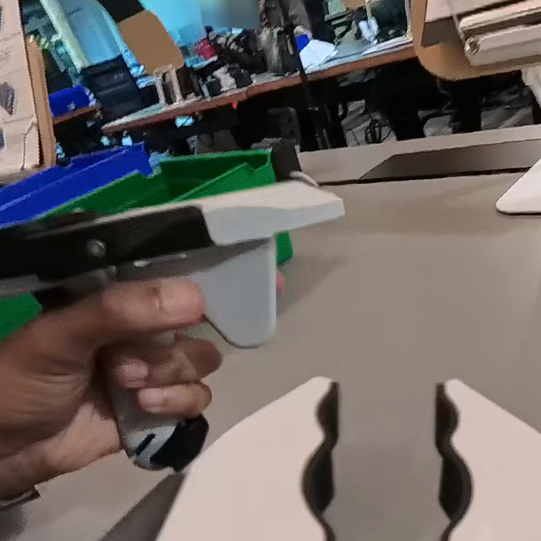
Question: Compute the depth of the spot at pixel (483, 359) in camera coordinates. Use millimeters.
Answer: I'd estimate 315 mm.

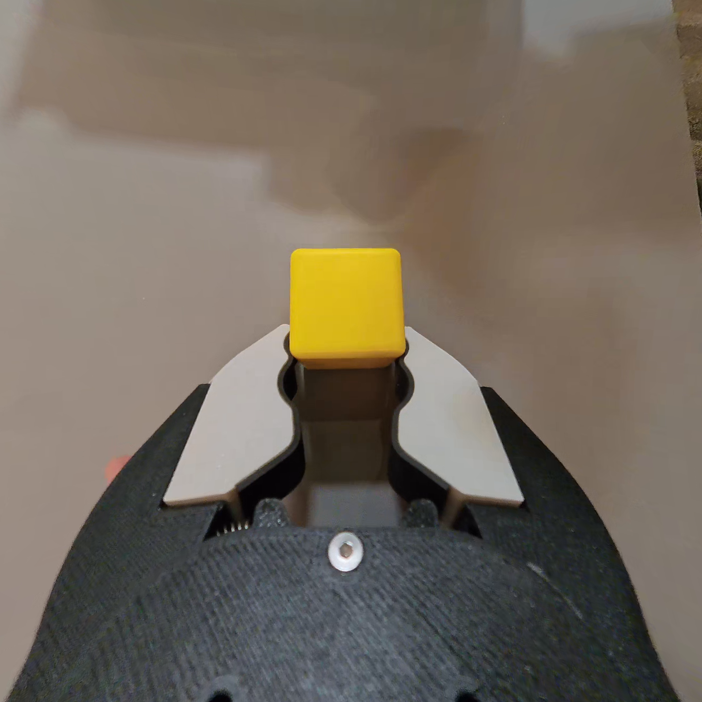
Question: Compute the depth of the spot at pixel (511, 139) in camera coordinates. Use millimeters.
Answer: I'd estimate 169 mm.

